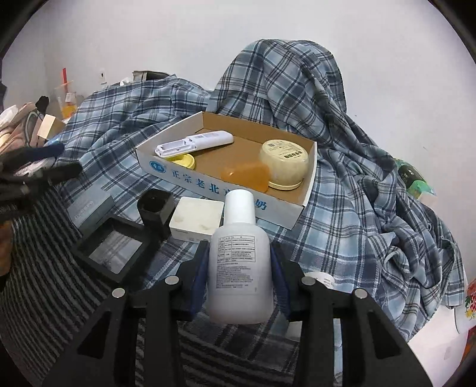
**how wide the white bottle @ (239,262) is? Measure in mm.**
34 millimetres

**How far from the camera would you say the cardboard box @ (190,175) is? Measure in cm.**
21.0 centimetres

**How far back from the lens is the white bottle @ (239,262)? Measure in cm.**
9.1 centimetres

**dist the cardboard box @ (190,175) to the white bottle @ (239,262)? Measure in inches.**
5.7 inches

